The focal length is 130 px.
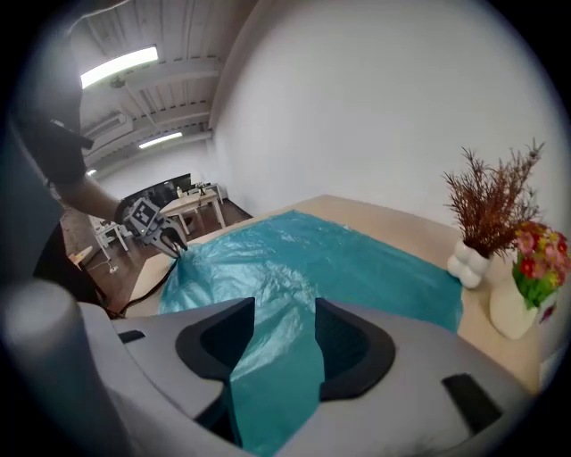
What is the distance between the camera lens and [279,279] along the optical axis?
278 mm

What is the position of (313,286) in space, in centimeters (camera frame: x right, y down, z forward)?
(5.3, 11.2, 25.2)

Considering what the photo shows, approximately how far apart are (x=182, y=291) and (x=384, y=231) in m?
0.61

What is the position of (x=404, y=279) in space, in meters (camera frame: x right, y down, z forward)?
(0.243, 0.104, 0.215)

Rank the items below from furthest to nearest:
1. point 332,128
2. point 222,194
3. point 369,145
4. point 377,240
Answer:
point 222,194, point 332,128, point 369,145, point 377,240

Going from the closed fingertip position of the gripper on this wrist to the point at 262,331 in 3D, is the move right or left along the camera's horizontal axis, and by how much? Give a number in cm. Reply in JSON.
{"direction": "left", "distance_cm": 3.2}

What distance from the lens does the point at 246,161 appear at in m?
1.80

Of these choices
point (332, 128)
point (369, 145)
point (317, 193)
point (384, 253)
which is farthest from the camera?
point (317, 193)

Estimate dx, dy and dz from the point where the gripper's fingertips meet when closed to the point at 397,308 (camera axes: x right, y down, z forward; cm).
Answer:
(19.6, 8.2, 6.5)

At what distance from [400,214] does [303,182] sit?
712mm

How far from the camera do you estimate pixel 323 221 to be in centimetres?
50.1

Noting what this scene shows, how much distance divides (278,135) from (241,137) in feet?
3.36

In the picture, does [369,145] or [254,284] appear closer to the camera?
[254,284]

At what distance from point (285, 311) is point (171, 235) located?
0.41 meters

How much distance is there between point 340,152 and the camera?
0.66 m

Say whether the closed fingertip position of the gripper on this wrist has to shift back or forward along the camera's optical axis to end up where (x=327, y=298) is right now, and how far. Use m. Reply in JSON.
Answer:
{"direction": "forward", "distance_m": 0.115}

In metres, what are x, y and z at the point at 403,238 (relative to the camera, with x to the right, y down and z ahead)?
(0.354, 0.027, 0.332)

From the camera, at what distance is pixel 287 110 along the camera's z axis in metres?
0.83

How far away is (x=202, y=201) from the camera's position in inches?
58.99

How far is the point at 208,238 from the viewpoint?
0.49m

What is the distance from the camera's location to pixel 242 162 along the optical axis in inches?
76.99

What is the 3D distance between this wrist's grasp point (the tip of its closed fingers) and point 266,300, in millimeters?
156

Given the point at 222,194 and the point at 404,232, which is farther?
the point at 222,194

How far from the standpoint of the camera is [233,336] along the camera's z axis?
6.4 cm

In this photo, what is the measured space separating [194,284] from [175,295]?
56 mm

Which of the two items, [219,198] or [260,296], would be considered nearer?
[260,296]

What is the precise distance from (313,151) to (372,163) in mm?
412
